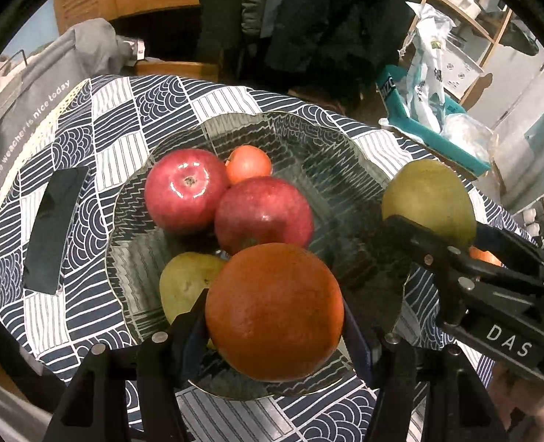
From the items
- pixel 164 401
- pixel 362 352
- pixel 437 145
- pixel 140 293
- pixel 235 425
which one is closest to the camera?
pixel 164 401

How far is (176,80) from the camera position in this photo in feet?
0.826

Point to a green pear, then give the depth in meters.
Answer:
(187, 284), 0.123 meters

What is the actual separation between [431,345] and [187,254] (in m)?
0.249

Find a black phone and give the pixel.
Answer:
[54, 232]

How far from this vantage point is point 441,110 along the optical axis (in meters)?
0.387

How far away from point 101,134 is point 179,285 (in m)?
0.261

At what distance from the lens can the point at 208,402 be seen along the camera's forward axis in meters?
0.128

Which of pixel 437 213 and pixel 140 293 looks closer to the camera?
pixel 437 213

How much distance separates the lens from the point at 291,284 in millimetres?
82

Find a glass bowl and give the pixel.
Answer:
(335, 158)

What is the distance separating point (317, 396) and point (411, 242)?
145 mm

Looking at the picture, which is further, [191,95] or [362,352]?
[191,95]

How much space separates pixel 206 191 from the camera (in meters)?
0.158

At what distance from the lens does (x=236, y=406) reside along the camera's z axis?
0.130 metres

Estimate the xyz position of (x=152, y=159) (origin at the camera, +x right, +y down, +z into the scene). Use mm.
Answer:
(-113, -60, 188)

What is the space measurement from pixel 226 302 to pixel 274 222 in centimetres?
7.0

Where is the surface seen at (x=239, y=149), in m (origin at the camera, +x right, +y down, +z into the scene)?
(-0.030, -0.065, 0.197)

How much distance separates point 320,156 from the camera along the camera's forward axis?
8.91 inches

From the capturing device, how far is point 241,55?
488 mm
